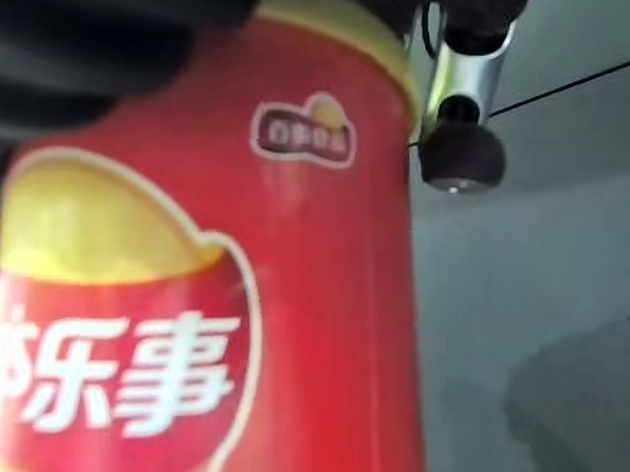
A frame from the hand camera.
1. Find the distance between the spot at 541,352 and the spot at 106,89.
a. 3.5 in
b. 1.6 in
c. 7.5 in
c
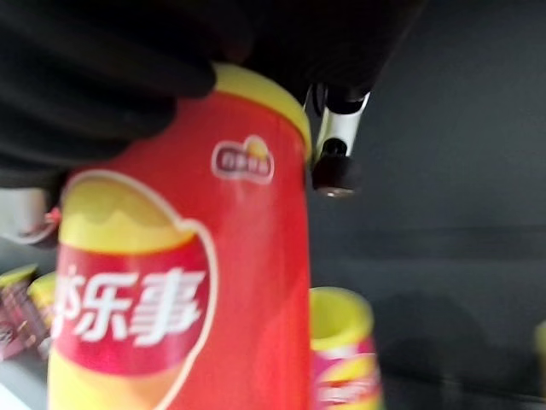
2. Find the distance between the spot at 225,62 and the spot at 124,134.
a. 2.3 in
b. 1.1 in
b
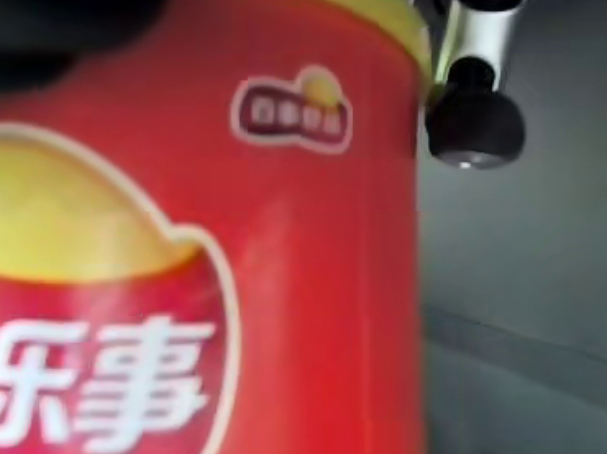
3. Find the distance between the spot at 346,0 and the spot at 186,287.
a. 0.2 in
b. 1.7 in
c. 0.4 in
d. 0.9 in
b
